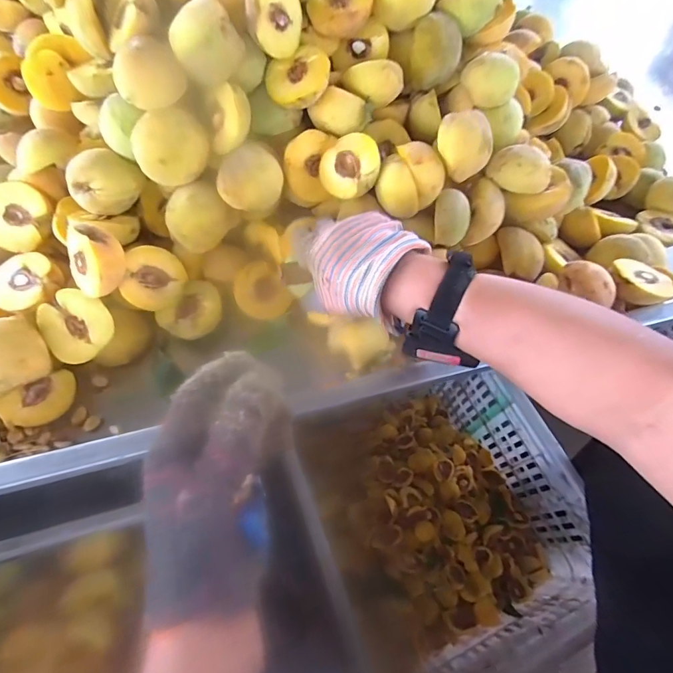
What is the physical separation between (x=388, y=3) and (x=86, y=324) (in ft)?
1.466

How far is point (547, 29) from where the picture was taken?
646mm

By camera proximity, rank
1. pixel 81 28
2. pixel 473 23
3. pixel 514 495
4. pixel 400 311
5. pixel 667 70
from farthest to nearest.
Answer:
pixel 667 70 → pixel 514 495 → pixel 473 23 → pixel 81 28 → pixel 400 311

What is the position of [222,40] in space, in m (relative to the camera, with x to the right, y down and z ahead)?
(-0.100, -0.261, 0.350)

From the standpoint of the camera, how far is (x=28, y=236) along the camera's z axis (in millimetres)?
431

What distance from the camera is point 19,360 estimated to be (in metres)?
0.363

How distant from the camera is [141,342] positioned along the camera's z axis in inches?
17.92

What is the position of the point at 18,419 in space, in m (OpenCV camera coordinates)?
(-0.297, 0.077, 0.368)

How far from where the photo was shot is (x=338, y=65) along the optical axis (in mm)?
450

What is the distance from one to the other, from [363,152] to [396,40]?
140 millimetres

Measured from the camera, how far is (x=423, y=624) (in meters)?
0.548

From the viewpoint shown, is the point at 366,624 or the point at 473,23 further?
the point at 366,624

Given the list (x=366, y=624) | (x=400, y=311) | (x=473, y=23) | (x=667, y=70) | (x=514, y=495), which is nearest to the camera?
(x=400, y=311)

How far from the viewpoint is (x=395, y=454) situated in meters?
0.674

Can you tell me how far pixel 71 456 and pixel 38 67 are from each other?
15.29 inches

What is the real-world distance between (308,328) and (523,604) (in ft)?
1.664

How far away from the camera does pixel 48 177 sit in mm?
438

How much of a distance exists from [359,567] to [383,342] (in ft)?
1.102

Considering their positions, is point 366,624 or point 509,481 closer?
point 366,624

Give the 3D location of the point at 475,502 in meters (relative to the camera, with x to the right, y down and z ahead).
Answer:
(0.222, 0.266, 0.638)

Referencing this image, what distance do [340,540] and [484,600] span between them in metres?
0.232

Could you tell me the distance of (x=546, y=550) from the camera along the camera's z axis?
23.18 inches
